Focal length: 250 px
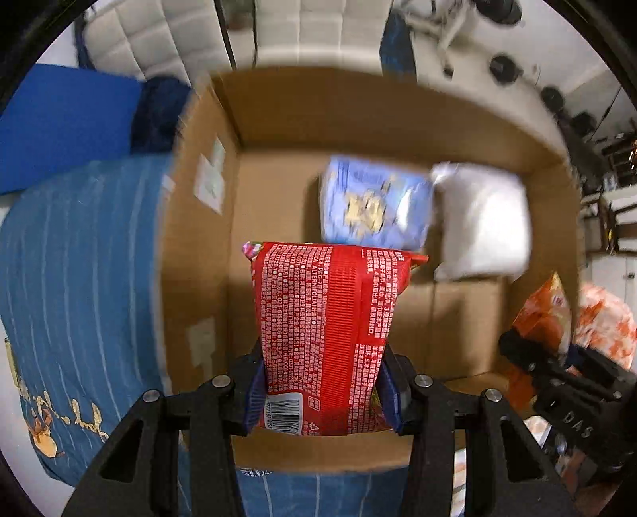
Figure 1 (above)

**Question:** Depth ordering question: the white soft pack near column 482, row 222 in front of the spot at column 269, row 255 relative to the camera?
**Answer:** No.

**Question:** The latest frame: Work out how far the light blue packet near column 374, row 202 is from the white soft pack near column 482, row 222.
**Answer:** 4.0 inches.

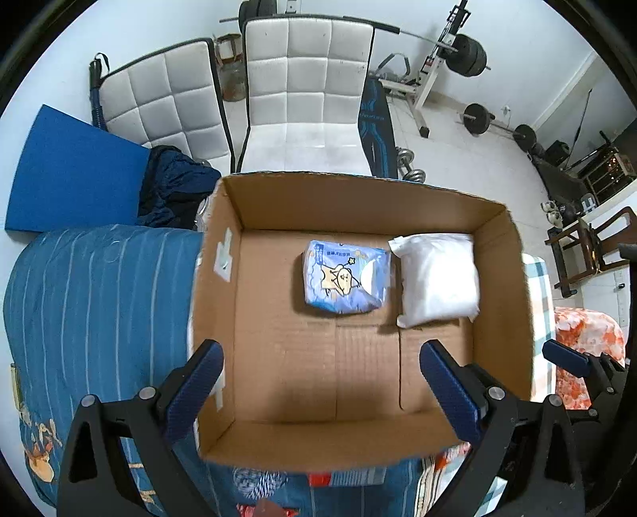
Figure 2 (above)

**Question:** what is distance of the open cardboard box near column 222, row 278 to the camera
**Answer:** 8.7 inches.

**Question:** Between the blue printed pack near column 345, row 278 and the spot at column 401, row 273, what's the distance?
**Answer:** 3.3 inches.

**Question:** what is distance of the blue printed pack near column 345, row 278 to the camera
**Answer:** 9.8 inches.

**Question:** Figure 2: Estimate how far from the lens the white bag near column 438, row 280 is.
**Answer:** 9.3 inches.

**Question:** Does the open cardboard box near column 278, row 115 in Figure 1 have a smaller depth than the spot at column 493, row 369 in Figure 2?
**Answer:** Yes.

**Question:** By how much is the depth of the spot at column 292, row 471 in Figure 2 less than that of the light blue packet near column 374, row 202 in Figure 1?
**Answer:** 2.6 inches.

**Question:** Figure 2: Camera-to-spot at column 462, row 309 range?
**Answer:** 9.3 inches.

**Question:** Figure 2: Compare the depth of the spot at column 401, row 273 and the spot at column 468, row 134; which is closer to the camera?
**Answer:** The spot at column 401, row 273.

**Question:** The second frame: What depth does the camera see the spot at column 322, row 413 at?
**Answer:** 9.4 inches.

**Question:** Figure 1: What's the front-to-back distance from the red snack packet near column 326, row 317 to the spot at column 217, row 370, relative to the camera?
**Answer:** 3.8 inches.

